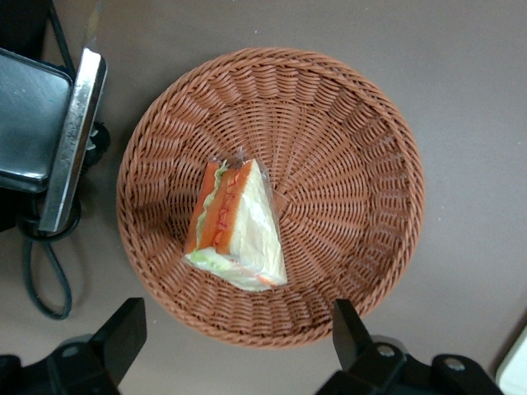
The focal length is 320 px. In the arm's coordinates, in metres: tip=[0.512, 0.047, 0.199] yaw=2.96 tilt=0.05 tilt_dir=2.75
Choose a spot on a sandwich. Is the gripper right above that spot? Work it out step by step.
Sandwich: pixel (240, 231)
Going straight down, the gripper lands at: (243, 254)
Error right in the picture: about -0.003 m
Error up in the picture: about 0.016 m
Picture right, in the arm's axes = (cos(yaw), sin(yaw)) = (cos(2.96), sin(2.96)) = (-0.984, 0.181)
Picture up, in the arm's axes = (-sin(yaw), cos(yaw)) = (-0.181, -0.984)
Move = error right * picture right + error up * picture up = -0.003 * (-0.984, 0.181) + 0.016 * (-0.181, -0.984) = (0.000, -0.016) m
Goal = tip + move = (0.512, 0.047) + (0.000, -0.016) = (0.512, 0.031) m
Length of the move = sqrt(0.000^2 + (-0.016)^2) = 0.016 m
Lined up (within 0.02 m)? 0.016 < 0.02, so yes
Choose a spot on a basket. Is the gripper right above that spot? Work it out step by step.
Basket: pixel (362, 164)
Going straight down, the gripper lands at: (243, 254)
Error right in the picture: about 0.126 m
Error up in the picture: about 0.059 m
Picture right, in the arm's axes = (cos(yaw), sin(yaw)) = (cos(2.96), sin(2.96)) = (-0.984, 0.181)
Picture up, in the arm's axes = (-sin(yaw), cos(yaw)) = (-0.181, -0.984)
Move = error right * picture right + error up * picture up = 0.126 * (-0.984, 0.181) + 0.059 * (-0.181, -0.984) = (-0.135, -0.035) m
Goal = tip + move = (0.512, 0.047) + (-0.135, -0.035) = (0.377, 0.012) m
Length of the move = sqrt((-0.135)^2 + (-0.035)^2) = 0.139 m
Lined up (within 0.02 m)? 0.139 >= 0.02, so no
